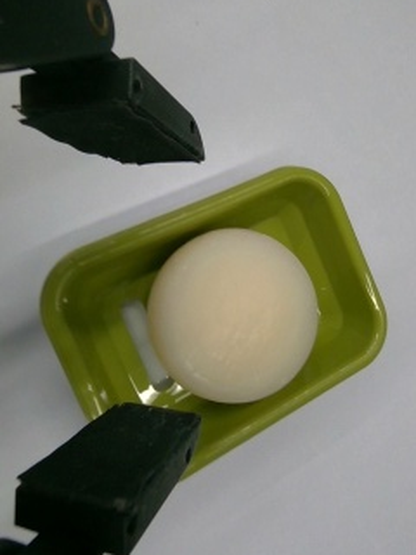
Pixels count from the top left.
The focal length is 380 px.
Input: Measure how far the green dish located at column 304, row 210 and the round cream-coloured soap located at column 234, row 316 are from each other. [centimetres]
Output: about 6.8 cm
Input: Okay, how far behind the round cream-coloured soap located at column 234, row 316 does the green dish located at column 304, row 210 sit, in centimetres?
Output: about 3.7 cm
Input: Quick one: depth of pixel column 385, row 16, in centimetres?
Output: about 21.3 cm
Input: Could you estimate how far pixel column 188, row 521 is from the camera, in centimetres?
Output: about 18.1 cm
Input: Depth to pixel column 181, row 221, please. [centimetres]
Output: about 14.3 cm
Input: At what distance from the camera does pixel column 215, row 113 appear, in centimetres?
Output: about 18.3 cm
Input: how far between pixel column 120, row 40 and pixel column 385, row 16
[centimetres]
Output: about 16.1 cm
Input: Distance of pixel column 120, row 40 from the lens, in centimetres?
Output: about 17.1 cm
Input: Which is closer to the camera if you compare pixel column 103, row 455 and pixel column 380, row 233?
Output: pixel column 103, row 455
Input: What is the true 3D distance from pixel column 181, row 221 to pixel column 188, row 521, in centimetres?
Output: about 13.8 cm
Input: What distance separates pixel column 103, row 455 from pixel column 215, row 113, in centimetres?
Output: about 15.9 cm
